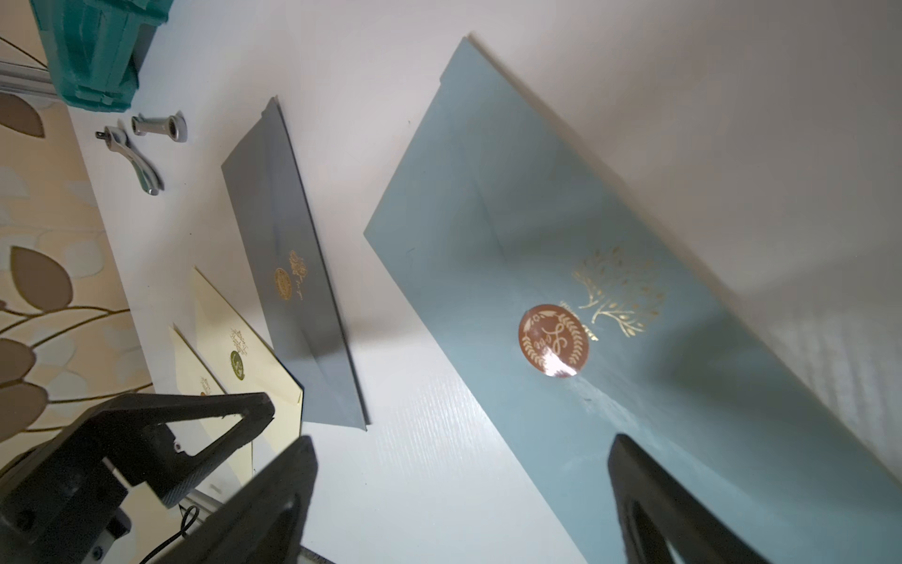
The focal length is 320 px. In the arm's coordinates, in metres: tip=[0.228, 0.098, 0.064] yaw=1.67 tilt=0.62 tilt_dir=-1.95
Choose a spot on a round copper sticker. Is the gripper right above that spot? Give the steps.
Round copper sticker: at (553, 339)
Going straight down, the gripper lands at: (529, 373)
Error right in the picture ≈ 0.010 m
Error up in the picture ≈ 0.018 m
Picture right, in the arm's axes = (cos(yaw), sin(yaw)) = (cos(1.67), sin(1.67)) = (-0.099, 0.995)
Picture up, in the arm's axes = (-sin(yaw), cos(yaw)) = (-0.995, -0.099)
Move = error right × picture right + error up × picture up = 0.010 × (-0.099, 0.995) + 0.018 × (-0.995, -0.099) = (-0.019, 0.008) m
Target = tip + move = (0.228, 0.098) + (-0.019, 0.008) = (0.209, 0.106) m
Distance to move = √((-0.019)² + 0.008²) = 0.021 m
Lined up (within 0.02 m)? 0.021 ≥ 0.02, so no
